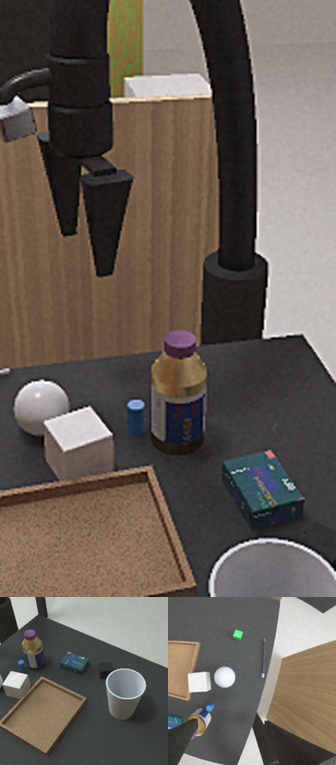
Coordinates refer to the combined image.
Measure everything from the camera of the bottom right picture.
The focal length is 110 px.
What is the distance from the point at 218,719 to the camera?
12.06 inches

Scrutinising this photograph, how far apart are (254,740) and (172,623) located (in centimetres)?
131.1

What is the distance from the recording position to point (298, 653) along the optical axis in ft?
2.712

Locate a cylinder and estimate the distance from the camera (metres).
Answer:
[210,706], 0.268 metres

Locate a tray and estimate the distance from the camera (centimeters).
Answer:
(175, 668), 27.6 centimeters

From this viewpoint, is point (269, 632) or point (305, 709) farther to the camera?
point (305, 709)

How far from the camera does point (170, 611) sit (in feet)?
0.865

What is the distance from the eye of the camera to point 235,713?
0.314 m

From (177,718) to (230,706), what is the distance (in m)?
0.178

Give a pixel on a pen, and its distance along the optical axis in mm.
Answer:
(263, 658), 314 mm

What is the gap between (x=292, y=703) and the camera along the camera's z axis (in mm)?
741

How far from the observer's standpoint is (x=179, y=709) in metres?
0.285

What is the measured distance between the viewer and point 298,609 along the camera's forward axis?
46.30 inches

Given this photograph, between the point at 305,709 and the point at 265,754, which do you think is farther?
the point at 305,709

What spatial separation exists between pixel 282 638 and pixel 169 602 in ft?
3.670

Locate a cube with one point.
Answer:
(199,682)

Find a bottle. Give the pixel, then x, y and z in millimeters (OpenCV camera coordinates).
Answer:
(202,720), at (-116, 92, 221)

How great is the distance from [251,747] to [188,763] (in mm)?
984

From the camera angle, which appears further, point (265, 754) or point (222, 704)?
point (265, 754)

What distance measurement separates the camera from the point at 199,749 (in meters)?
0.299

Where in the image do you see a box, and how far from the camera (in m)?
(172, 720), 0.259 m

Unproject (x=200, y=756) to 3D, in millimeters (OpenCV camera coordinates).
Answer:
(-188, 288, 299)

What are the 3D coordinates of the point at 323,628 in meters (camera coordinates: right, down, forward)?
(1.080, -0.795, 1.246)
